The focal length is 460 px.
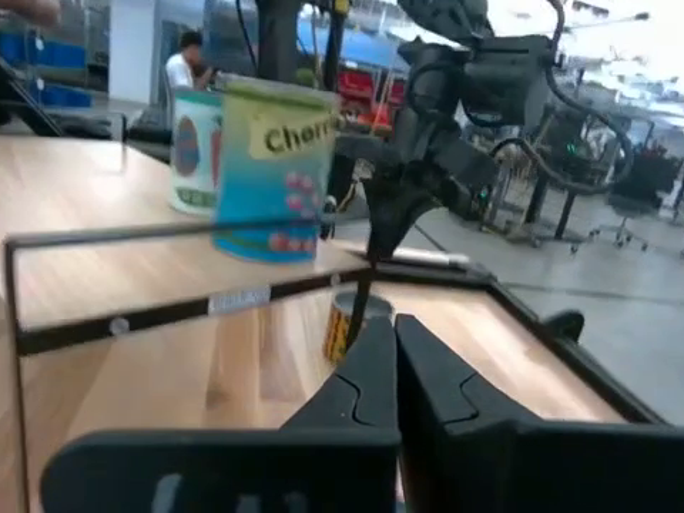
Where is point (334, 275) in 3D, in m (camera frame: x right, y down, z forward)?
(-0.005, 0.012, 0.287)

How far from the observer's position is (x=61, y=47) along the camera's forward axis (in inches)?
174.79

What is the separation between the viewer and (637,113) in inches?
186.21

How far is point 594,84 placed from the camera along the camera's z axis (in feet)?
15.848

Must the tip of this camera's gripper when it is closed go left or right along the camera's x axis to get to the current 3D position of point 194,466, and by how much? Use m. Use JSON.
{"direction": "left", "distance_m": 0.023}

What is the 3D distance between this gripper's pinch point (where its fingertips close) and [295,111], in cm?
17.3

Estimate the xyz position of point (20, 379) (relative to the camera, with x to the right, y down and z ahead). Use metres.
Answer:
(-0.122, 0.047, 0.173)

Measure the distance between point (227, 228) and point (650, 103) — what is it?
5.718 meters

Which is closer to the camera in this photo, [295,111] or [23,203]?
[295,111]

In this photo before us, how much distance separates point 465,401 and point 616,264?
5241 millimetres

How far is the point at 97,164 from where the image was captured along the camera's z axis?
43.2 cm

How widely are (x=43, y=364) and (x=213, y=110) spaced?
0.256m

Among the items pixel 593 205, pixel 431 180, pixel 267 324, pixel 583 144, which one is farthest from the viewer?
pixel 593 205

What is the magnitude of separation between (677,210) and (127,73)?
228.73 inches

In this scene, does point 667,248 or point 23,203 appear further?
point 667,248

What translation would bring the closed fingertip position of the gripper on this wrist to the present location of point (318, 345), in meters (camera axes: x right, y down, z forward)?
(-0.036, 0.076, 0.381)

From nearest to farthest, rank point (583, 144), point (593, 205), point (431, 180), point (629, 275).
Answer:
1. point (431, 180)
2. point (629, 275)
3. point (583, 144)
4. point (593, 205)

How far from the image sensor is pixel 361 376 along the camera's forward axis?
72 mm

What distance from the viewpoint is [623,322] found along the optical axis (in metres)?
3.172

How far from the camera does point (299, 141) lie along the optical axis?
0.835 ft

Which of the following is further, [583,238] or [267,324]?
[583,238]

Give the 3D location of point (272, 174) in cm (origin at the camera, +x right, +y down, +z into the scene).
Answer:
(-3.9, -4.6, 25.8)

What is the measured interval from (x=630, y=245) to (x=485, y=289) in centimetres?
537.3

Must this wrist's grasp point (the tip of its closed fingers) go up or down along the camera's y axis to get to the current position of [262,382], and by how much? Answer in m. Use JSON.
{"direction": "down", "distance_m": 0.094}

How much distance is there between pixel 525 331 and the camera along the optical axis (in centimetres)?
62.3

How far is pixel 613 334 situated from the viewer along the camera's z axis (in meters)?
2.957

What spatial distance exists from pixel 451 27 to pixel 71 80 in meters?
5.194
